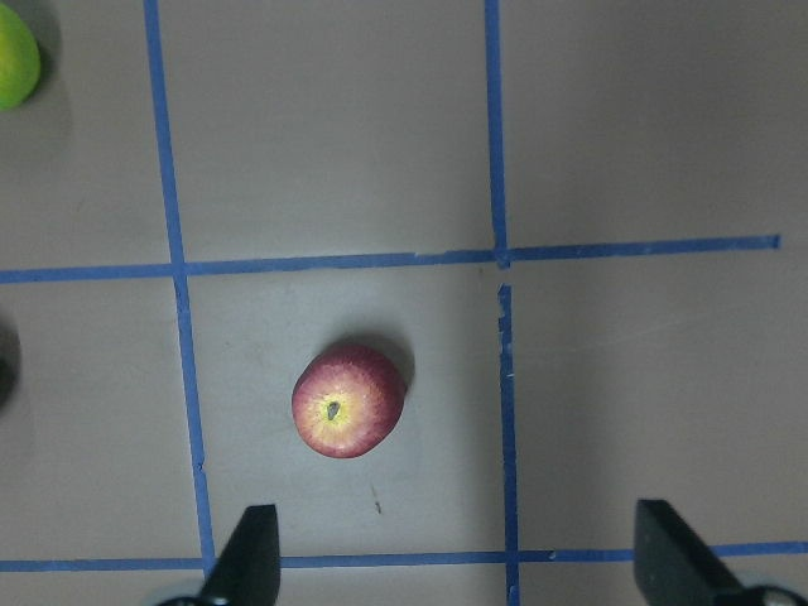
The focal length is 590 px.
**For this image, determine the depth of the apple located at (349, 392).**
15.3 in

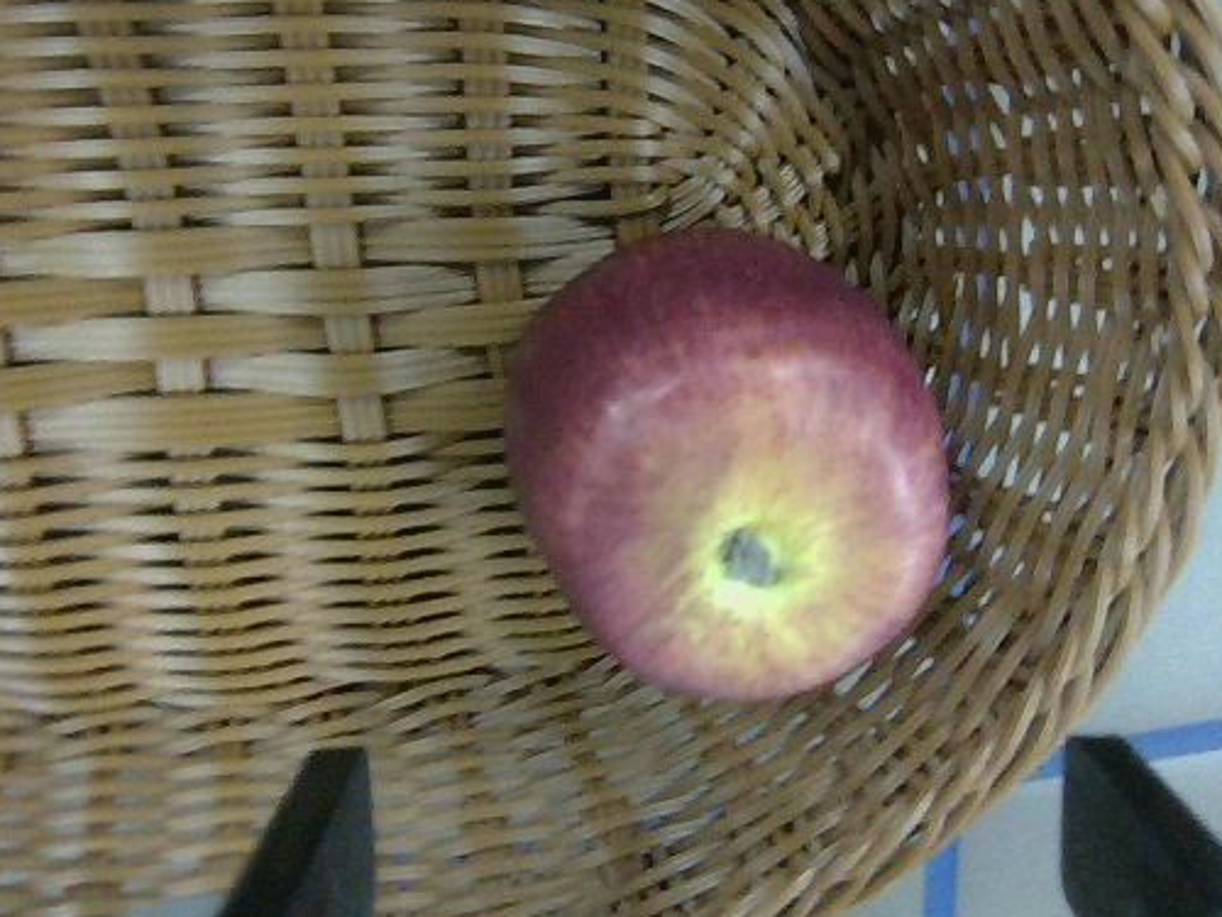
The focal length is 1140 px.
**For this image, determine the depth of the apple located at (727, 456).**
6.9 in

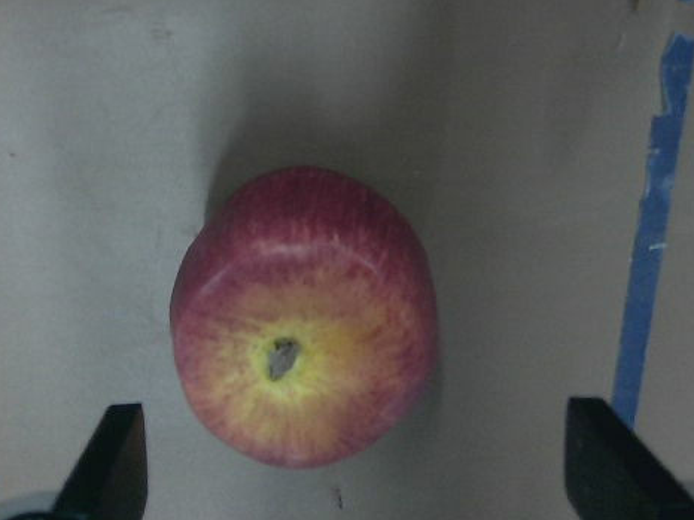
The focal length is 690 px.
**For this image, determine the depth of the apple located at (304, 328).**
6.9 in

